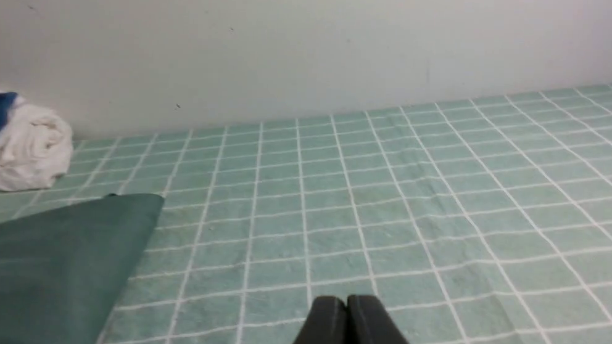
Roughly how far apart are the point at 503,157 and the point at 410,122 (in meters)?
0.15

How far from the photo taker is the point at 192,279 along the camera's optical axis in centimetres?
43.7

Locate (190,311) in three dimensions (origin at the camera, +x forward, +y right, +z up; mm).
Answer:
(400, -82, -100)

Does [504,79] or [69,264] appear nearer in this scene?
[69,264]

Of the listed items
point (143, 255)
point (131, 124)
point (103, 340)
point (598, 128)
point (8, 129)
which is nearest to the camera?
point (103, 340)

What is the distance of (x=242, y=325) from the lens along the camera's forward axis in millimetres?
379

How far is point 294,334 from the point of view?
0.37 meters

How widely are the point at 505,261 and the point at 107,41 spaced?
0.56 metres

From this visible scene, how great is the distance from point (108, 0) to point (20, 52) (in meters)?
0.14

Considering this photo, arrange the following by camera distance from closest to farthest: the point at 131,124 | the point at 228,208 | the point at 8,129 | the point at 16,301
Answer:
the point at 16,301, the point at 228,208, the point at 8,129, the point at 131,124

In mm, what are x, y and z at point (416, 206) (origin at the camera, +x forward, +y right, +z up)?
(504, 100, -32)

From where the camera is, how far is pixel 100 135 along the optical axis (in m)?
0.78

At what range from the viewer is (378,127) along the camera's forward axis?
69.9 centimetres

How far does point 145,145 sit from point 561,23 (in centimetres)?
55.4

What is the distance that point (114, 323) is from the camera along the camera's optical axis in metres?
0.40

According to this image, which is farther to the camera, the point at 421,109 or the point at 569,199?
the point at 421,109

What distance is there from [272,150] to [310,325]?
570 millimetres

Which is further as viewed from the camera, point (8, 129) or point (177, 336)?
point (8, 129)

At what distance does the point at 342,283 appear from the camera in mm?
410

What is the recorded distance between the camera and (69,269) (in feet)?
1.26

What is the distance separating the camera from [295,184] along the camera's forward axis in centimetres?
57.5

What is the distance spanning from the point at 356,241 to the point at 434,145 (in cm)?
21.6

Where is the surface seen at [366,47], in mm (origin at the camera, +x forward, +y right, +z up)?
(724, 78, 161)
